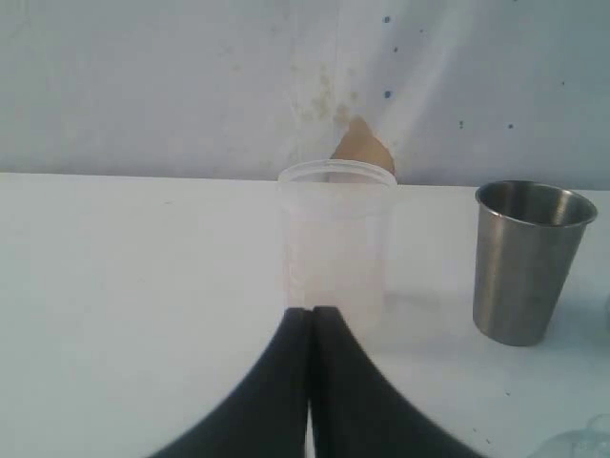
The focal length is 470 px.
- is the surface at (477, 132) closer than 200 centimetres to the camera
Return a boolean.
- true
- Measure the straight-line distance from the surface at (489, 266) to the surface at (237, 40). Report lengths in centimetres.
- about 46.0 centimetres
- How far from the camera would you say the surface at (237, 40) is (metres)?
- about 0.657 metres
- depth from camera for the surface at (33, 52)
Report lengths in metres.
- about 0.674 metres
